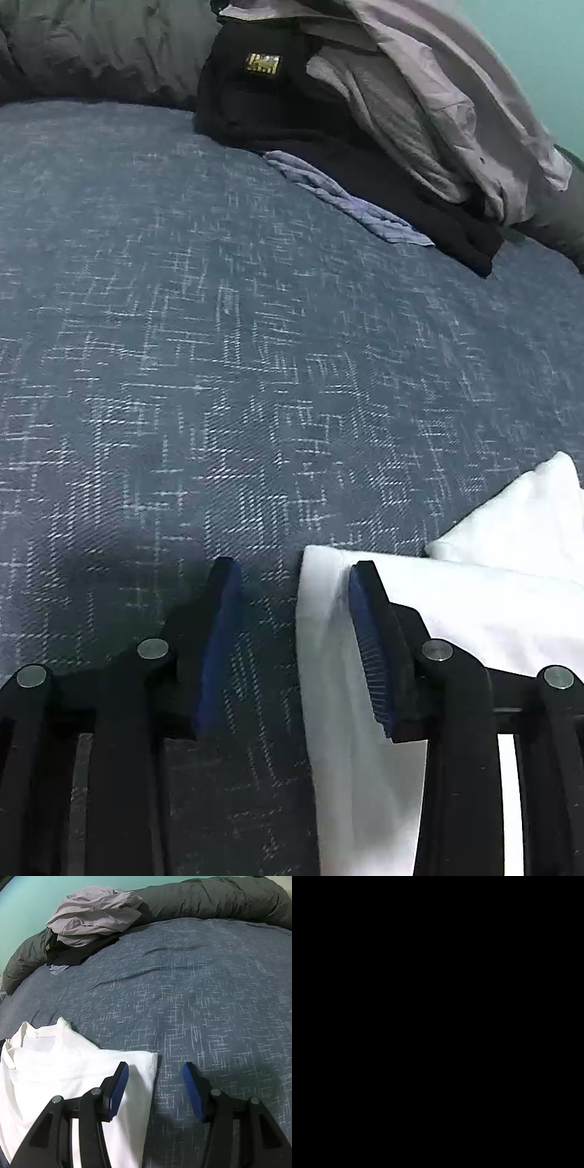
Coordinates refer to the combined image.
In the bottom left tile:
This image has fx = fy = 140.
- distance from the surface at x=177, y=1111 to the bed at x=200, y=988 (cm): 14.5
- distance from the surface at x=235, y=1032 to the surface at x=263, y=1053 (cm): 3.7
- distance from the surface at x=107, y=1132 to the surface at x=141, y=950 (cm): 32.7
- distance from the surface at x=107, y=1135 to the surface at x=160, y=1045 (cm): 10.3
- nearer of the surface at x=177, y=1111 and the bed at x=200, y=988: surface at x=177, y=1111
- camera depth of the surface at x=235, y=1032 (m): 0.117
